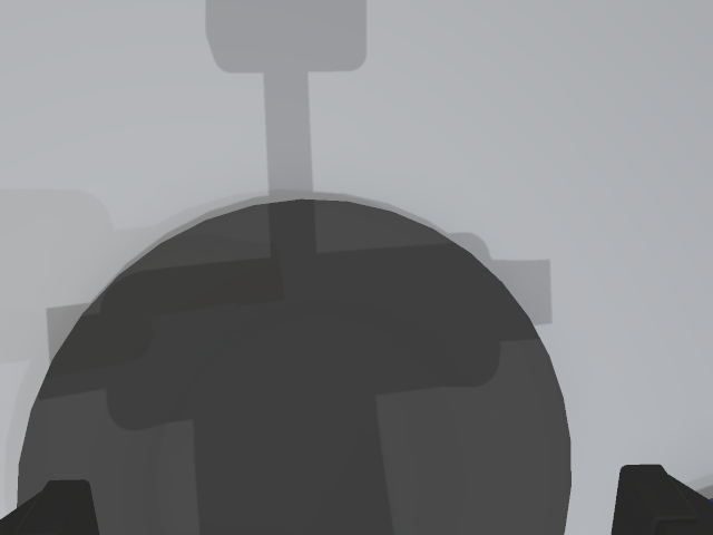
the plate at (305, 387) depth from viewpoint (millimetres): 263
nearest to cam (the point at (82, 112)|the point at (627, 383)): point at (82, 112)
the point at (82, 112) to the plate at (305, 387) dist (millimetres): 138
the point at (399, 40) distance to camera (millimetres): 285
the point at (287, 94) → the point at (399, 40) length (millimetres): 55
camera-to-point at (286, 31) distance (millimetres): 274
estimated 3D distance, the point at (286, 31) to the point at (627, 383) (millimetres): 217
